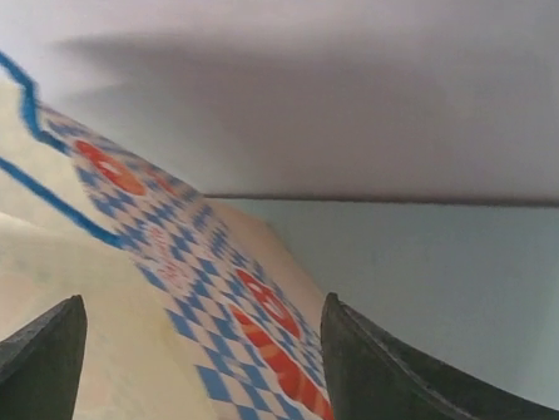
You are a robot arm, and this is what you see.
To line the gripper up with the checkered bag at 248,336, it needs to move 1.9 cm right.
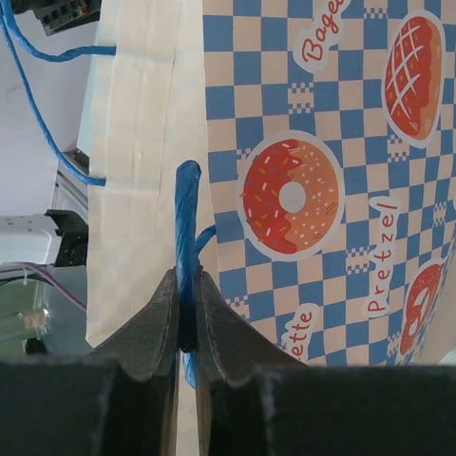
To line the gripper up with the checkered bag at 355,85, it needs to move 7.6 cm right.
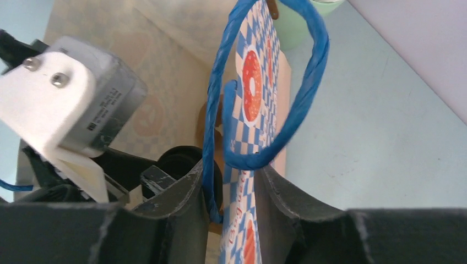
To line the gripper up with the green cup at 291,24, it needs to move 9.2 cm right.
